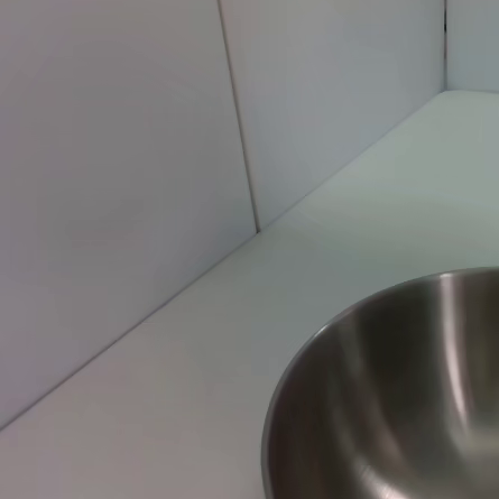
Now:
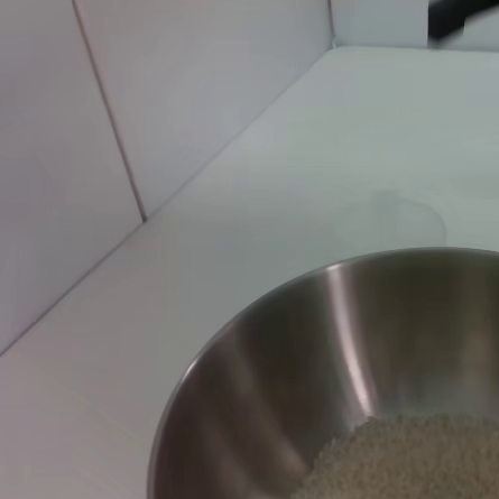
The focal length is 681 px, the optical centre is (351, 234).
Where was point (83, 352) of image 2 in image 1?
[200, 337]
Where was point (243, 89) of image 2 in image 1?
[359, 120]
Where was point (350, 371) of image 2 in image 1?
[450, 377]
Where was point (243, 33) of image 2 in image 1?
[366, 69]
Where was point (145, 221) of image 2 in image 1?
[258, 232]
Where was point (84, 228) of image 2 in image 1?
[210, 227]
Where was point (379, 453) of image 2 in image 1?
[471, 458]
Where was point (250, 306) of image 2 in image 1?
[368, 299]
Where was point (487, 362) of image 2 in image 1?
out of view
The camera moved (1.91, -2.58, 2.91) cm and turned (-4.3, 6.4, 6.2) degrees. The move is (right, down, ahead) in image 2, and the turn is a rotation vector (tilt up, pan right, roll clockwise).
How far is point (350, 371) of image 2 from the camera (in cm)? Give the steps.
Match in image 1: (450, 377)
Lens distortion: small
Without the rotation = (450, 377) rotated by (4.3, -6.4, -6.2) degrees = (384, 316)
Disparity in y = 316 − 371 = -55 px
Pixels from centre = 316 − 234 = 82 px
Depth = (focal length × move down − pixels from centre × move ahead) ÷ disparity = (681 × (-2.58) − 82 × 2.91) ÷ (-55) = (-1756.98 − 238.62) ÷ (-55) = -1995.6 ÷ (-55) = 36.3 cm
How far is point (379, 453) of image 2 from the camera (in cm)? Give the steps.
Match in image 1: (471, 458)
Lens distortion: small
Without the rotation = (471, 458) rotated by (4.3, -6.4, -6.2) degrees = (412, 390)
Disparity in y = 390 − 453 = -63 px
Pixels from centre = 390 − 234 = 156 px
Depth = (focal length × move down − pixels from centre × move ahead) ÷ disparity = (681 × (-2.58) − 156 × 2.91) ÷ (-63) = (-1756.98 − 453.96) ÷ (-63) = -2210.94 ÷ (-63) = 35.1 cm
